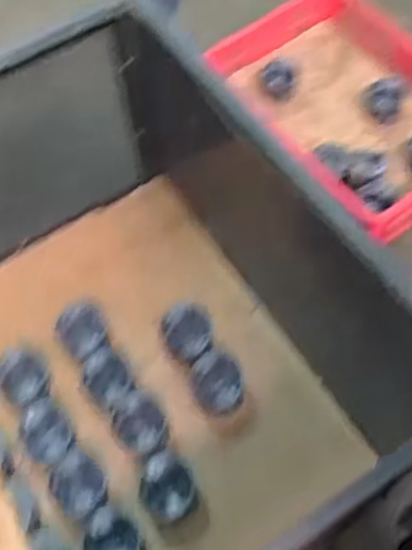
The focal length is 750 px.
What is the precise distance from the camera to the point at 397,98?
67.62 inches

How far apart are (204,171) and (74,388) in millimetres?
482

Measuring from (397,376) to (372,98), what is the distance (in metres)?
0.730

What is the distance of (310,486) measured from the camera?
118.4 centimetres

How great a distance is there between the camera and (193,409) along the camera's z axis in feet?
4.102

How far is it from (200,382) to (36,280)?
1.186 ft

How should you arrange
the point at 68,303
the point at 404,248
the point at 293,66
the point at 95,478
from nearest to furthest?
the point at 95,478 → the point at 68,303 → the point at 404,248 → the point at 293,66

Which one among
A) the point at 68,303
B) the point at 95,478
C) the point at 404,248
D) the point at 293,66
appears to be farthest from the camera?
the point at 293,66

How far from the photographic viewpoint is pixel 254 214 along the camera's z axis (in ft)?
4.617

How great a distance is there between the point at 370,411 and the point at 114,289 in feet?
1.604

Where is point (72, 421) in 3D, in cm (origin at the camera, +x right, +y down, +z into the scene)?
(-21.1, 22.8, 122.3)

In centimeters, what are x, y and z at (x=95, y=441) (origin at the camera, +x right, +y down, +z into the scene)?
(-17.4, 25.6, 121.5)

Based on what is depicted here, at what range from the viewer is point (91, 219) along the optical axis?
1437mm

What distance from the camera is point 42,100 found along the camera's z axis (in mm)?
1451

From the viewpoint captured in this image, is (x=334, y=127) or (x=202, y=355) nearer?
(x=202, y=355)

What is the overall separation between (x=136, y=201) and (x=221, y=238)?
0.184 metres

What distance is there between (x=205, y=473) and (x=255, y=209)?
1.585 ft

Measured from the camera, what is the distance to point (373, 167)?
63.27 inches

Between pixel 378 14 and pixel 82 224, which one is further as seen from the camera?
pixel 378 14

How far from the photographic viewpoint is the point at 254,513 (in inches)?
45.83

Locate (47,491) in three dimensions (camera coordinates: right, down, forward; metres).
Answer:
(-0.243, 0.326, 1.192)

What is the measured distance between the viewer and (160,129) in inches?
55.64

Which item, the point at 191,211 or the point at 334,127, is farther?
the point at 334,127
